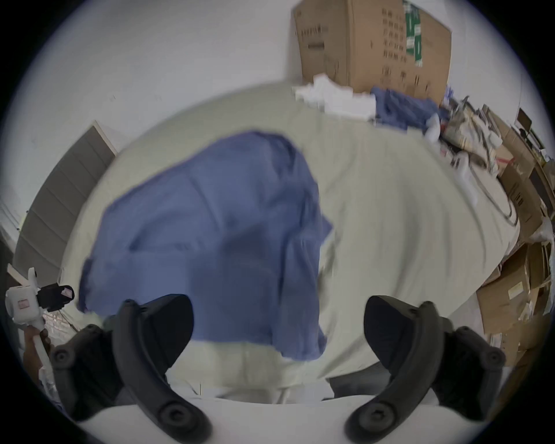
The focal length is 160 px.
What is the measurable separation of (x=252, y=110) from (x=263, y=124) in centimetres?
15.1

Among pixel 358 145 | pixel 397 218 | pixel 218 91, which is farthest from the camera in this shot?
pixel 218 91

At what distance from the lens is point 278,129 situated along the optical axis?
367 millimetres

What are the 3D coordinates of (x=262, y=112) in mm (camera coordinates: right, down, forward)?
(-49, -354, 450)

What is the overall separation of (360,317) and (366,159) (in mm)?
274

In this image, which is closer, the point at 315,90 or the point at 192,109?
the point at 315,90

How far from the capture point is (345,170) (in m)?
0.27

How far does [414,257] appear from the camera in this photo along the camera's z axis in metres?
0.17

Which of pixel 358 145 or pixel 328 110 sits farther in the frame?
pixel 328 110

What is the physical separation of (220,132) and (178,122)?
0.45 meters

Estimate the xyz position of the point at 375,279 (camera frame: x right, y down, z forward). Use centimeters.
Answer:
(11.8, 6.8, 16.8)

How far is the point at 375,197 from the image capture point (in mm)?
229

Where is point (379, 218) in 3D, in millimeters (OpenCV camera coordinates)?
(148, -7, 210)

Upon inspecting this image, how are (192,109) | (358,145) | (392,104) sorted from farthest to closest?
(192,109)
(392,104)
(358,145)

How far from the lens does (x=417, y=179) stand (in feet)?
0.77

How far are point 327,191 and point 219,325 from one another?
24.0 cm

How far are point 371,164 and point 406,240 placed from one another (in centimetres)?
15.9

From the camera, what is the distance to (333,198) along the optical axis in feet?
0.78

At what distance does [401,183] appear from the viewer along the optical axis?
23.6 centimetres

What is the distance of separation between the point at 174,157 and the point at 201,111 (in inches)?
15.99

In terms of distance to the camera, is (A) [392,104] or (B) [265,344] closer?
(B) [265,344]

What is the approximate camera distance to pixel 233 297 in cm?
17.3

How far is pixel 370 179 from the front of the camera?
0.25 metres
